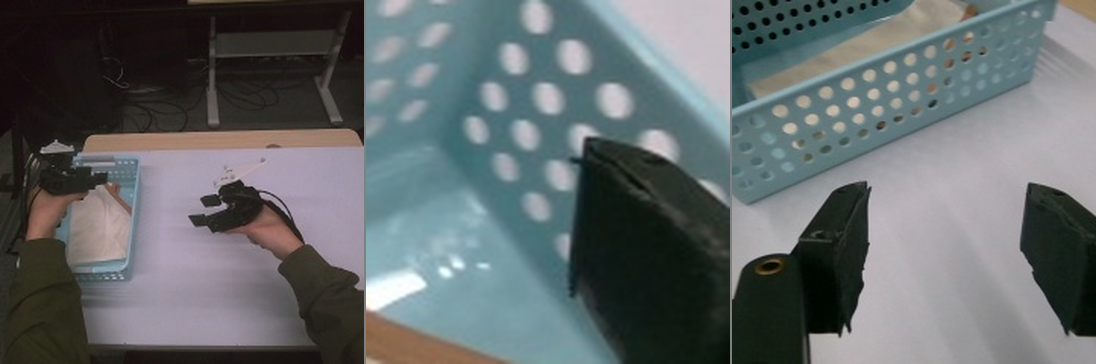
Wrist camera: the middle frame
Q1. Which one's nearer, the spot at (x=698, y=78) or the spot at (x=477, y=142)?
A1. spot at (x=477, y=142)

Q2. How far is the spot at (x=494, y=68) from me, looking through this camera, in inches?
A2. 8.1

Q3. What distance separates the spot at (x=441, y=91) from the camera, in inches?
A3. 8.6

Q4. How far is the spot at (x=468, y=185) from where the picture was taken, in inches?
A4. 9.2

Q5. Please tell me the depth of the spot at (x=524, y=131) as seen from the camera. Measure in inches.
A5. 8.2

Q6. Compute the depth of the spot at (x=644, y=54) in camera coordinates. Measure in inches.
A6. 6.8

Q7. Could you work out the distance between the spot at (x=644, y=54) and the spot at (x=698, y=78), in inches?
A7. 5.7

